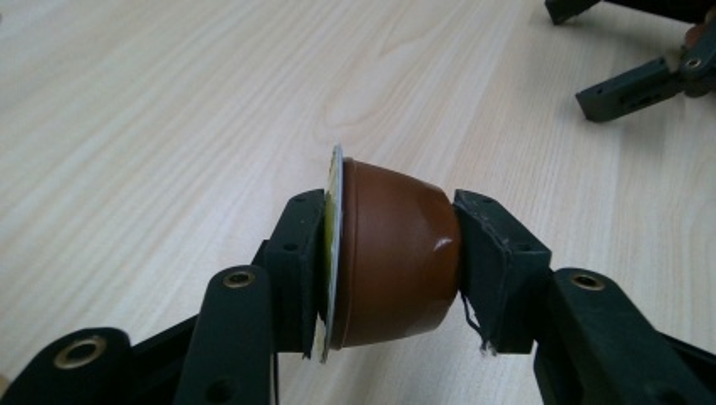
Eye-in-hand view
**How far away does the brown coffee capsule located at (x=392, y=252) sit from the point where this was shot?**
8.2 cm

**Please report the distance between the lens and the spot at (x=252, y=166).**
18.9 cm

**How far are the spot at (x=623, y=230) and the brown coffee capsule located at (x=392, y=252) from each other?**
15.4 cm

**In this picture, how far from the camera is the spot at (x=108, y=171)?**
18.4 cm

